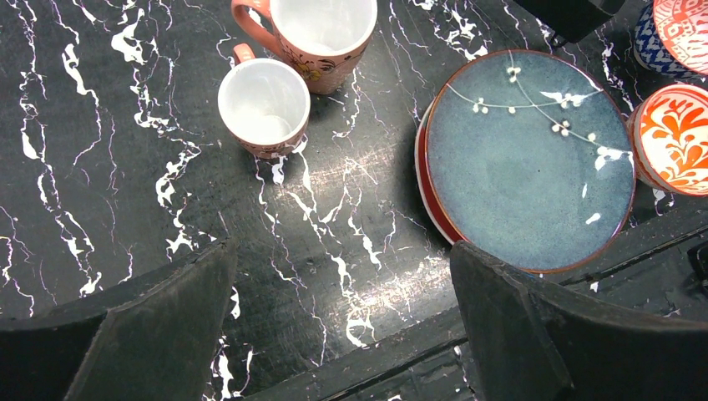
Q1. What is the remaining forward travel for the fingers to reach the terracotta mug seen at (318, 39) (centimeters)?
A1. 18.6 centimeters.

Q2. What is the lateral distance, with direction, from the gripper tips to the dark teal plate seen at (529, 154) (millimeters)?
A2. Right by 181 millimeters.

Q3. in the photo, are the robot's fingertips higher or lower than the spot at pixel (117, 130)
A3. Lower.

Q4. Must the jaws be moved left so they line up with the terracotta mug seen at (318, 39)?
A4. Yes.

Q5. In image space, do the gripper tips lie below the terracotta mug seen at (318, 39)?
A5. Yes.

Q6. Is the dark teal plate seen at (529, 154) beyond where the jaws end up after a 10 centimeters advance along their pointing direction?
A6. Yes.

